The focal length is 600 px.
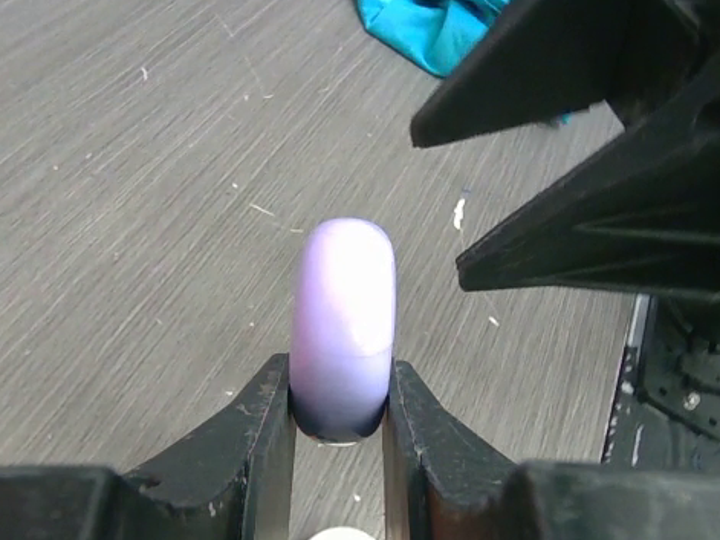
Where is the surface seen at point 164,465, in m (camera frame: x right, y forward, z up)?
(-0.026, 0.078, -0.026)

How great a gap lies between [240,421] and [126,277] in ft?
0.851

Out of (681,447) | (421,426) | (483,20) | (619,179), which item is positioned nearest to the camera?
(421,426)

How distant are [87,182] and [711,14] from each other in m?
0.321

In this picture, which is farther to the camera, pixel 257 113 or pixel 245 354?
pixel 257 113

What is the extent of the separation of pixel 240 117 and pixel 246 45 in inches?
3.24

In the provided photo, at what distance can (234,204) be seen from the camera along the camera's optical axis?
38.6 centimetres

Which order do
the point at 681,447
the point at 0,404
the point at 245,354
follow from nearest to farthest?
the point at 0,404
the point at 245,354
the point at 681,447

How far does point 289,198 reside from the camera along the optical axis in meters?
0.404

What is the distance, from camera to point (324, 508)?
0.973 ft

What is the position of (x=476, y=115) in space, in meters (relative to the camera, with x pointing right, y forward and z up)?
(0.043, 0.228, 0.058)

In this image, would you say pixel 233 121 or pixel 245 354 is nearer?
pixel 245 354

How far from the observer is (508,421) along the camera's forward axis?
36.3 cm

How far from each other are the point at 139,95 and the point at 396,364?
0.347 meters

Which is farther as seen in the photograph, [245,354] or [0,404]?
[245,354]

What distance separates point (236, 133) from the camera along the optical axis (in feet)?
1.379

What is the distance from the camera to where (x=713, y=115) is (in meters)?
0.141

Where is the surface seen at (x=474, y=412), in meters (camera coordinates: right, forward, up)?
(0.069, 0.358, -0.086)

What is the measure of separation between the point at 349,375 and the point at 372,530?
221mm

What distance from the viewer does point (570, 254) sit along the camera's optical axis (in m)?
0.177

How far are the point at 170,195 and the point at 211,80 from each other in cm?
11.6

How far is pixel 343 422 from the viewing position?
113 mm

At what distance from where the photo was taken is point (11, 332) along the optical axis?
29.2 cm
